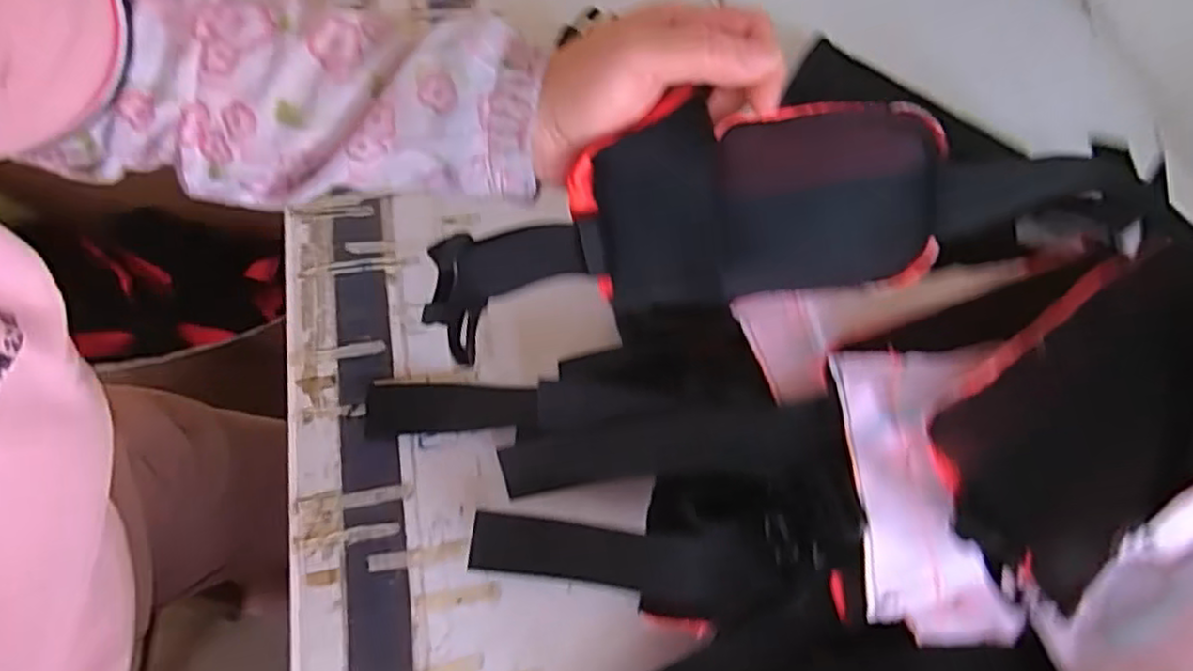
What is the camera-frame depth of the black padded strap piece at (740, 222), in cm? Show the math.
Edges: (422, 314), (1136, 181)
True size parallel to the image plane ≈ 34.0 cm
Apparent size = √((1136 - 422)² + (314 - 181)²) = 726 px
Focal length ≈ 690 px
Depth = focal length · true size / apparent size = 690 · 34.0 / 726 = 32.3 cm
